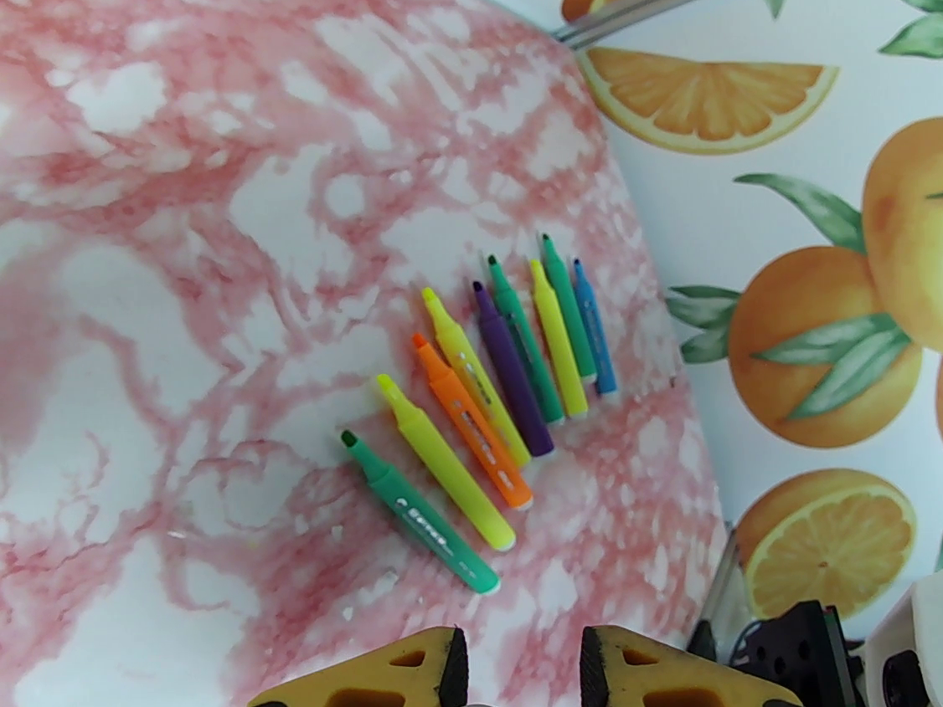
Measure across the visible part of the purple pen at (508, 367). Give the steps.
True size ≈ 11.7 cm
Opposite edges: (476, 282), (542, 455)
Apparent size = √((542 - 476)² + (455 - 282)²) = 185 px
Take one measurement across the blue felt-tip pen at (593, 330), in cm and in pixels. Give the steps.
True size ≈ 11.5 cm
Opposite edges: (578, 259), (608, 393)
Apparent size = √((608 - 578)² + (393 - 259)²) = 137 px
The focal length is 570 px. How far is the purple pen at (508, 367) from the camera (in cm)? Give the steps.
Depth = focal length × true size / apparent size = 570 × 11.7 / 185 = 36.0 cm
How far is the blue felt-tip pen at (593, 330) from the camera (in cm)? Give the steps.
Depth = focal length × true size / apparent size = 570 × 11.5 / 137 = 47.8 cm
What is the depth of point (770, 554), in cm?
74.7
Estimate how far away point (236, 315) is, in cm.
21.2
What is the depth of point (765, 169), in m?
0.626
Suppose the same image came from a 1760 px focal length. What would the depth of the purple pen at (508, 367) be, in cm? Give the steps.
Depth = focal length × true size / apparent size = 1760 × 11.7 / 185 = 111.3 cm
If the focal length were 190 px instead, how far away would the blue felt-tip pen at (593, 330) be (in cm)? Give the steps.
Depth = focal length × true size / apparent size = 190 × 11.5 / 137 = 15.9 cm
